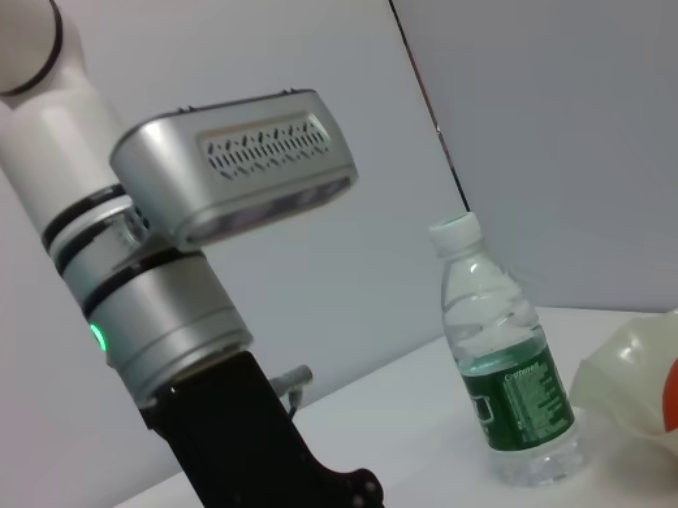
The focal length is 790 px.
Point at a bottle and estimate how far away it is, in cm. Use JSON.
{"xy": [496, 335], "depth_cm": 49.2}
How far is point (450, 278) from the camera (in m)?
0.50
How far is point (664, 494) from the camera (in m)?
0.45
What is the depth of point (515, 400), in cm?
49.4
